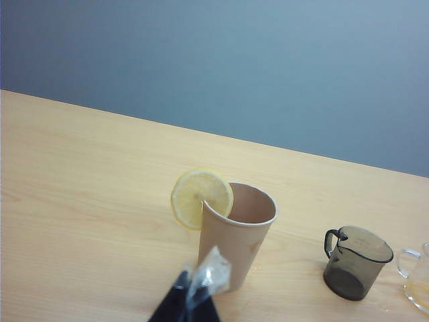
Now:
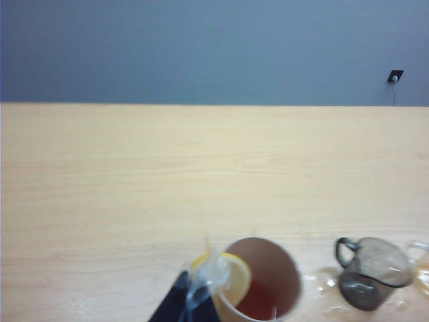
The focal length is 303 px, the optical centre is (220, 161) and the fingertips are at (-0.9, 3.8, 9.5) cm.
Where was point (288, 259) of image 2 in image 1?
[268, 197]
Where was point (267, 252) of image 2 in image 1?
[254, 197]
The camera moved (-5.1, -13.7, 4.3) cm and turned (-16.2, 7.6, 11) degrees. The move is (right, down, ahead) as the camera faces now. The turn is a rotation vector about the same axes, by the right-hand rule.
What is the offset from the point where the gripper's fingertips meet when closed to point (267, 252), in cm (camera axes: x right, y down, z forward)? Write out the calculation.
Match in image 1: (254, 197)
Lens distortion: small
With the camera's turn undone = (254, 197) rotated by (16.2, -7.6, -11) degrees = (212, 108)
Parallax in y = 108 - 252 = -144 px
Pixels from centre = 108 - 161 = -53 px
Depth = (focal length * move down - pixels from centre * move ahead) / parallax = (303 * (-13.7) - (-53) * 4.3) / (-144) = (-4151.1 - (-227.9)) / (-144) = -3923.2 / (-144) = 27.2 cm
Right of the camera = (x - centre x) * depth / focal length = (267 - 220) * 27.2 / 303 = 4.2 cm
Down from the camera = (y - centre y) * depth / focal length = (252 - 161) * 27.2 / 303 = 8.2 cm
Offset = (right, down, depth) - fingertips = (4.2, 8.2, 27.2) - (-0.9, 3.8, 9.5) = (5.1, 4.4, 17.7) cm
Between the fingers? no
